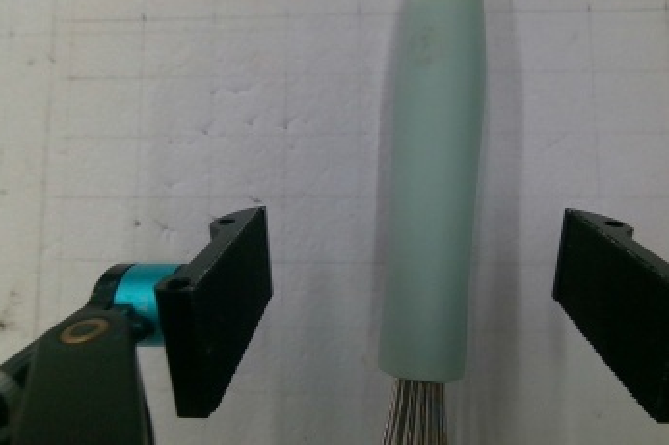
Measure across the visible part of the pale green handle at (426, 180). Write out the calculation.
Real size ≈ 2.1 cm
Edge pixels: (393, 179), (474, 183)
Size in the image = √((474 − 393)² + (183 − 179)²) = 81 px
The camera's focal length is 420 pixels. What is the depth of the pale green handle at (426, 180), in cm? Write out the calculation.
Distance from the camera = focal length × real size ÷ size in the image = 420 × 2.1 ÷ 81 = 10.9 cm
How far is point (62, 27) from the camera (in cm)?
13.6
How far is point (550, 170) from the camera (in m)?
0.13
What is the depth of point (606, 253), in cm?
8.0
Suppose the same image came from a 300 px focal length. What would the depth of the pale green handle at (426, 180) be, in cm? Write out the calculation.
Distance from the camera = focal length × real size ÷ size in the image = 300 × 2.1 ÷ 81 = 7.8 cm
